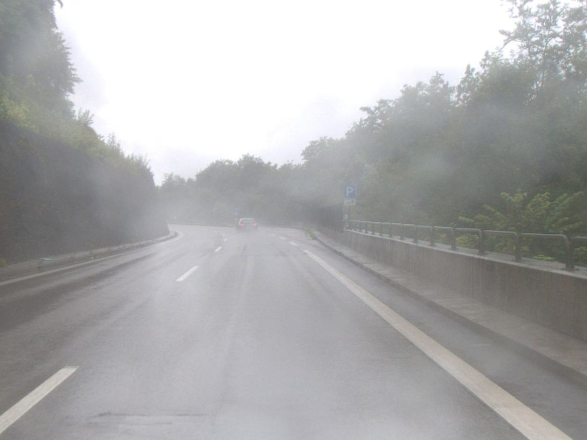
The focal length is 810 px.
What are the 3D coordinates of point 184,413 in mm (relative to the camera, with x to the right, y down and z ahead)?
(-882, 1491, 6562)

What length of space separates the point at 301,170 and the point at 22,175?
14356 millimetres

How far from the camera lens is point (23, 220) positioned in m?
26.8

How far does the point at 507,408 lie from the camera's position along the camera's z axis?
657cm

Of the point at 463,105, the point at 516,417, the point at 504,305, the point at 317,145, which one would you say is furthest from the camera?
the point at 317,145

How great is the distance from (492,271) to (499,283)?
1.40 feet

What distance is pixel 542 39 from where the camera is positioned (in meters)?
55.0

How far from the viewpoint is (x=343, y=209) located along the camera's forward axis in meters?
38.7

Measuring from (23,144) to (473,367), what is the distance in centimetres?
2490

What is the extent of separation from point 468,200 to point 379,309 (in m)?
7.28

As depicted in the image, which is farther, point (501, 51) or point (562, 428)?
point (501, 51)

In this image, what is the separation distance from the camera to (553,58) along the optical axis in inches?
2133

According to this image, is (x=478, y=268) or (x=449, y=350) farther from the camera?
(x=478, y=268)

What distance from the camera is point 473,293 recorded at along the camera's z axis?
14.1 m

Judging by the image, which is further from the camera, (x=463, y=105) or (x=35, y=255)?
(x=463, y=105)

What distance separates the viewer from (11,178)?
26.8 m

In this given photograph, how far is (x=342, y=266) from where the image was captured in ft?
127

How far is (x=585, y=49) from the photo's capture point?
210 feet

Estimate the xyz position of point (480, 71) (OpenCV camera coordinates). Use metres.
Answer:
(6.64, -5.03, 28.98)

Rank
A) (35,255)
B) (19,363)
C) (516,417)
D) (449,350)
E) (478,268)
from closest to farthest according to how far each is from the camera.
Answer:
(516,417)
(19,363)
(449,350)
(478,268)
(35,255)

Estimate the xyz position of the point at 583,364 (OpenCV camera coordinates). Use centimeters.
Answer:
(279, 133, 786)

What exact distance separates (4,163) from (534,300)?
20643 millimetres

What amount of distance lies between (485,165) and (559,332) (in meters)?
21.6
